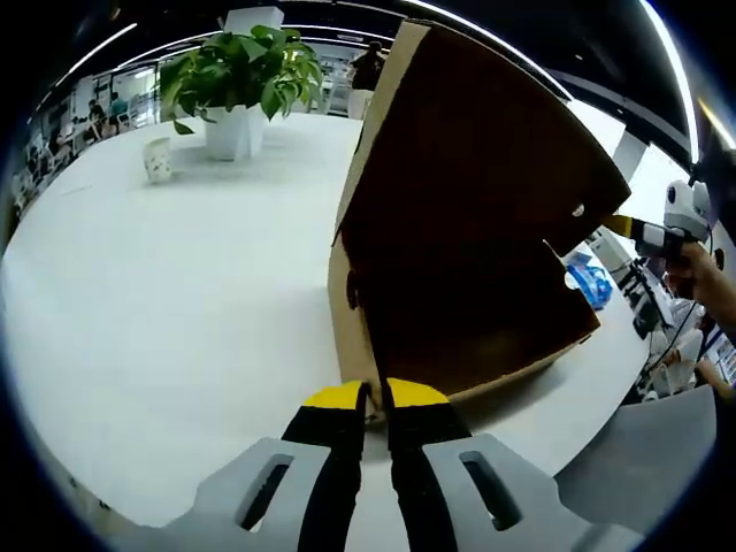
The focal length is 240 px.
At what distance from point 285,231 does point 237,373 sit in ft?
0.631

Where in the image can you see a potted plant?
(236, 81)

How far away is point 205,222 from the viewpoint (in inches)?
10.83

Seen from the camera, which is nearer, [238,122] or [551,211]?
[551,211]

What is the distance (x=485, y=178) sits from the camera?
0.609 feet

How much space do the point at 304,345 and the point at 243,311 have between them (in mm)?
71

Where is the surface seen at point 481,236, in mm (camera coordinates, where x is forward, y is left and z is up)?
(241, -112, 40)

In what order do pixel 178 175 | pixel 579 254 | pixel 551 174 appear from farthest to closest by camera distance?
pixel 579 254
pixel 178 175
pixel 551 174

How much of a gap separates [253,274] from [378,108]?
214mm

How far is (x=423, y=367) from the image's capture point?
21.0 cm

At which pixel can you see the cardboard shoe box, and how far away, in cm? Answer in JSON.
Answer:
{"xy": [461, 311], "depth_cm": 26.7}

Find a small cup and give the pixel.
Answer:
(159, 156)

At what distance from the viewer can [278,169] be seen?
1.372 ft

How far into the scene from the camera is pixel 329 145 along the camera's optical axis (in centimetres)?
56.7

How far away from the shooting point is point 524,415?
197 mm

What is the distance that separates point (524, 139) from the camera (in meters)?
0.159

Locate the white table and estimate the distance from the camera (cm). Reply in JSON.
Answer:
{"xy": [171, 288], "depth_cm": 19.7}

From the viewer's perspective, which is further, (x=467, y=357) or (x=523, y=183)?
(x=467, y=357)

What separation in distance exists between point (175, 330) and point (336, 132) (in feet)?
2.337

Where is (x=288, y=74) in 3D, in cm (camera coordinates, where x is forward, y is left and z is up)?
(36.1, 18.9, 42.6)

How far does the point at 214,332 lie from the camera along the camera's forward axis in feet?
0.608
